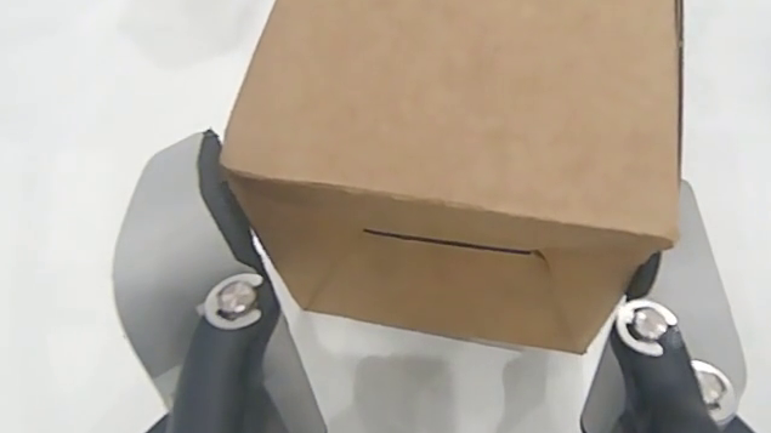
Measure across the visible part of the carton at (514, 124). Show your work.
Actual span ≈ 8.2 cm
Opposite edges: (239, 91), (681, 145)
Span in the image = √((681 − 239)² + (145 − 91)²) = 445 px
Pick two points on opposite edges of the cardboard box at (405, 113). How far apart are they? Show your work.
Actual span ≈ 8.1 cm
Opposite edges: (239, 94), (680, 145)
Span in the image = √((680 − 239)² + (145 − 94)²) = 444 px
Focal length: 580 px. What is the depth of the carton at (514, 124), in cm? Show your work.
Depth = focal length × actual span / span in the image = 580 × 8.2 / 445 = 10.7 cm
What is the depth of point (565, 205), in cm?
10.0
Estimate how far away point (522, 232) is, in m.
0.10
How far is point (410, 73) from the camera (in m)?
0.11
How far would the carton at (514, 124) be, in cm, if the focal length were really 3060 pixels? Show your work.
Depth = focal length × actual span / span in the image = 3060 × 8.2 / 445 = 56.4 cm
